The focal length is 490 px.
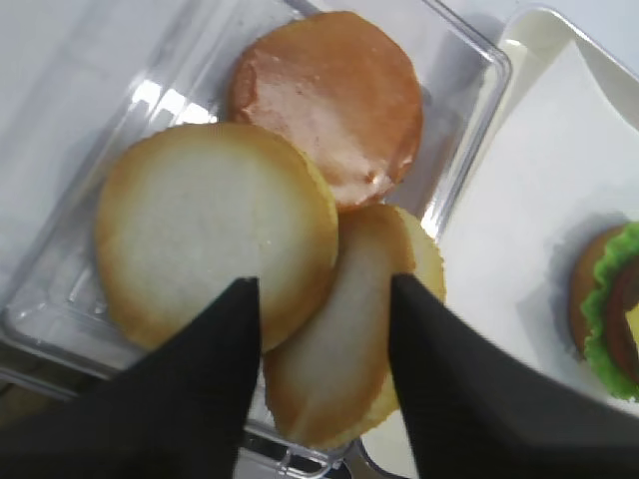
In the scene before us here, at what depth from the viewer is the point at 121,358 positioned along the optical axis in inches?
8.20

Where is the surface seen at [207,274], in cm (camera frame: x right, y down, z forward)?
(-4.2, 2.2, 18.1)

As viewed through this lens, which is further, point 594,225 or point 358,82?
point 594,225

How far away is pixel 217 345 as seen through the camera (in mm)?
84

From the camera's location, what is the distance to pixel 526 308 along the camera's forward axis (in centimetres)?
28.5

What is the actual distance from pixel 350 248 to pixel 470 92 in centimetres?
14.1

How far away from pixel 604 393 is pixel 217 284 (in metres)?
0.261

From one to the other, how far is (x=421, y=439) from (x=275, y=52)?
0.168 metres

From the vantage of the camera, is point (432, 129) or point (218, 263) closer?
point (218, 263)

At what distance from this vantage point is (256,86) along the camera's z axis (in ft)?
0.682

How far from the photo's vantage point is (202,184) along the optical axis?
0.179 m

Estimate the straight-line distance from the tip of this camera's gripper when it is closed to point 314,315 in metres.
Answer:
0.063

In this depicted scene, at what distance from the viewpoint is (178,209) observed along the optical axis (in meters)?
0.179

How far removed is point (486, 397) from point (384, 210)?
0.120 meters

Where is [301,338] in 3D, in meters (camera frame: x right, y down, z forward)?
(-0.007, 0.045, 0.182)

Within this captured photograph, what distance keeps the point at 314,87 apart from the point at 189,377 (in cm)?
16.5

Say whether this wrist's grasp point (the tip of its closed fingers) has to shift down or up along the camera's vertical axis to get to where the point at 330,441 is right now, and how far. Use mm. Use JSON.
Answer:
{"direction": "down", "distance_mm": 43}

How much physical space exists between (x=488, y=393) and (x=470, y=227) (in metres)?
0.215

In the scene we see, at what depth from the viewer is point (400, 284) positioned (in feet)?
0.367

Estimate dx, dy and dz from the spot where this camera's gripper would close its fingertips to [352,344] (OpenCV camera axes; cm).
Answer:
(1.0, 1.5, 4.1)

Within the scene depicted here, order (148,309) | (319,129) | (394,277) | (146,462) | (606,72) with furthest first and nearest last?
(606,72), (319,129), (148,309), (394,277), (146,462)

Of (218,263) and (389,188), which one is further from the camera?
(389,188)

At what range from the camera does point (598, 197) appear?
307 mm

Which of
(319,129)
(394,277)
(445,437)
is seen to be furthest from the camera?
(319,129)

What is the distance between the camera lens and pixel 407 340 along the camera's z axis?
10.2 centimetres

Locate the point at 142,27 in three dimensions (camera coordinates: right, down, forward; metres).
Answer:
(-0.078, -0.083, 0.216)

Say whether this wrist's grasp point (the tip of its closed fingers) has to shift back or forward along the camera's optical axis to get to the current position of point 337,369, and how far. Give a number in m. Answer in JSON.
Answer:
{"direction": "forward", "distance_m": 0.042}
